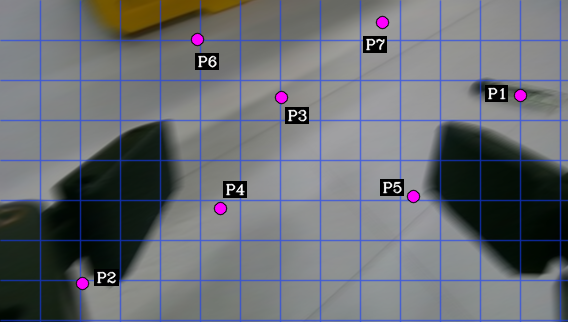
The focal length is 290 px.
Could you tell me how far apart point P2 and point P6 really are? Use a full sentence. From point P2 to point P6 it is 176 millimetres.
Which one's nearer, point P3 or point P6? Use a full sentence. Of point P3 and point P6, the camera is closer to point P3.
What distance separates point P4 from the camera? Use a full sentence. Point P4 lies at roughly 148 millimetres from the camera.
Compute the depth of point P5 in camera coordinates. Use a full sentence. From where the picture was taken, point P5 is about 156 millimetres away.
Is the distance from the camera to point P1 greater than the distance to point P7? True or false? False
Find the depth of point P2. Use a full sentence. Point P2 is at a depth of 125 millimetres.
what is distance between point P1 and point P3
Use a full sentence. The distance separating point P1 and point P3 is roughly 161 millimetres.
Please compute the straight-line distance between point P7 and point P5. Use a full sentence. Point P7 and point P5 sit about 162 millimetres from each other.
